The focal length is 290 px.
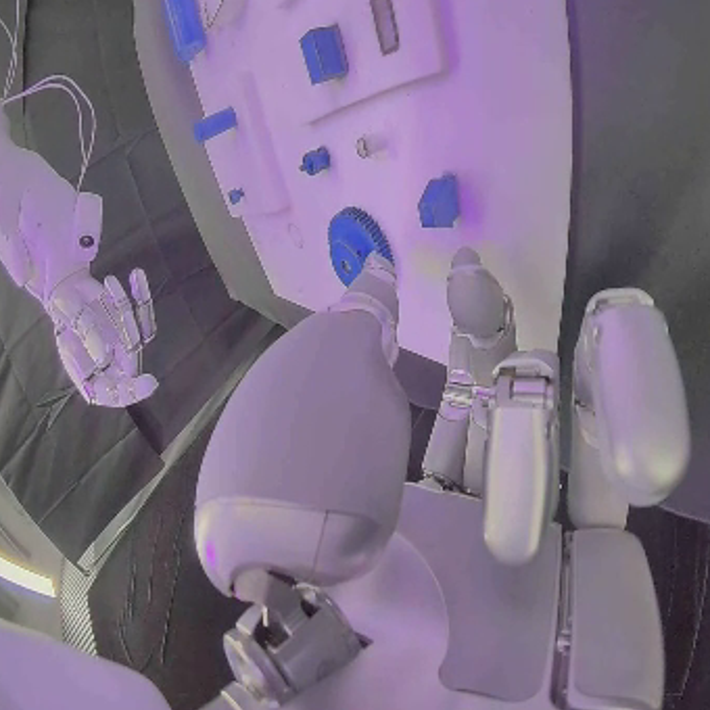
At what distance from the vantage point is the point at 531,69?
7.1 cm

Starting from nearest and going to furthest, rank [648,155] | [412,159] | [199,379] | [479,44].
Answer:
1. [648,155]
2. [479,44]
3. [412,159]
4. [199,379]

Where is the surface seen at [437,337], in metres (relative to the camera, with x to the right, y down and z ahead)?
(0.062, -0.011, 0.206)

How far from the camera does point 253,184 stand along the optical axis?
0.266 metres

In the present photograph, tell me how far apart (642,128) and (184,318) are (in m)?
1.395

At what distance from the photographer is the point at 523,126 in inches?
3.41

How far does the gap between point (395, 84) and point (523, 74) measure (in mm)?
60

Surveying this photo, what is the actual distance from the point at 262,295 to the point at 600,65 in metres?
0.551

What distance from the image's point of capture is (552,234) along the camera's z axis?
102mm

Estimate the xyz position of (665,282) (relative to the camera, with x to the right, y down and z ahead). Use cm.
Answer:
(13.4, -2.3, 7.2)

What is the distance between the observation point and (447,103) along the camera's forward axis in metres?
0.105

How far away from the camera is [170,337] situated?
1.117 meters

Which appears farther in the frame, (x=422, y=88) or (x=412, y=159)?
(x=412, y=159)

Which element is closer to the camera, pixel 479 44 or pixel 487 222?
pixel 479 44

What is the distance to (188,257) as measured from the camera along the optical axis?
3.529 ft

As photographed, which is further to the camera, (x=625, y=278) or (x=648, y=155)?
(x=625, y=278)

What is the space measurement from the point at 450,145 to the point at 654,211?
3.87 inches

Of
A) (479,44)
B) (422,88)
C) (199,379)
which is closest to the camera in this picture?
(479,44)

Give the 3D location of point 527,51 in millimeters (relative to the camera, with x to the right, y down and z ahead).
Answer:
(61, -93, 68)

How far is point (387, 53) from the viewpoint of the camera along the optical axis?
0.103 m

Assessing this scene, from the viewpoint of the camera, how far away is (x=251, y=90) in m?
0.197

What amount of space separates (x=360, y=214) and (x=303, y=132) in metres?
0.071

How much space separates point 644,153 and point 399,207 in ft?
0.442
